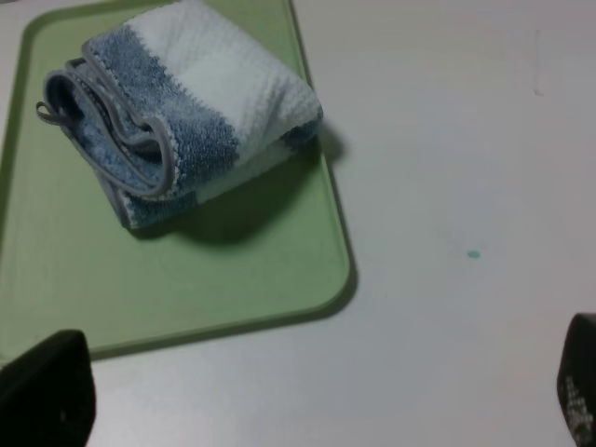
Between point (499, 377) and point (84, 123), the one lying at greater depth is point (84, 123).
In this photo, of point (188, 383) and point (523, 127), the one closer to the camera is point (188, 383).
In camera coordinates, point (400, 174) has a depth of 45 centimetres.
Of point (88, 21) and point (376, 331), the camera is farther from point (88, 21).
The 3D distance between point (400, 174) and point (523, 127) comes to 11 centimetres.
